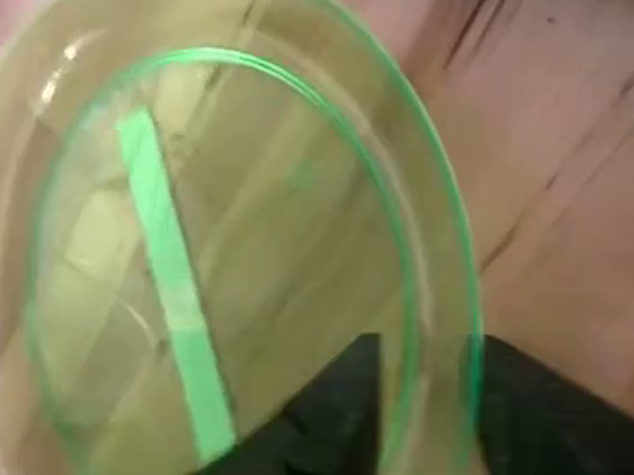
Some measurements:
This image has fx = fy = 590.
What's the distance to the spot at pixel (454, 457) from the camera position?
10.4 centimeters
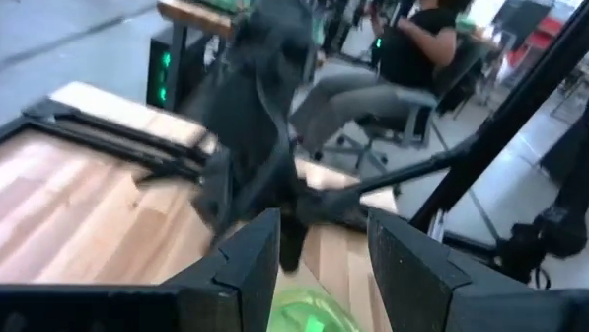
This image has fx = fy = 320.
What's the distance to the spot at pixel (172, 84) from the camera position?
166.0 centimeters
